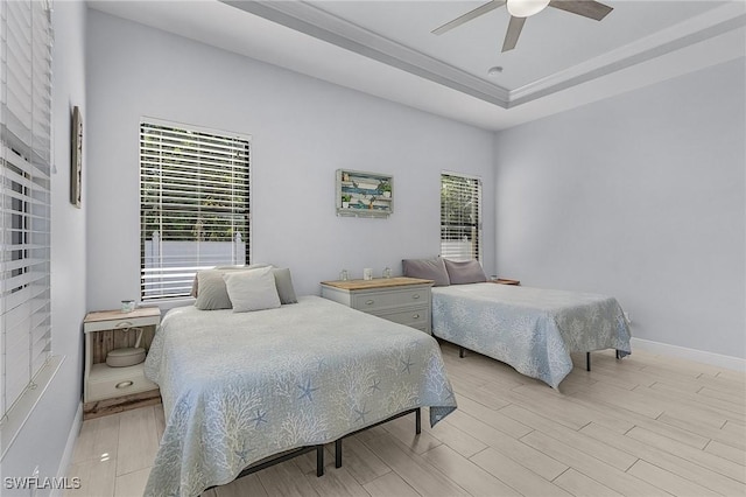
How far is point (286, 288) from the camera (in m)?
3.082
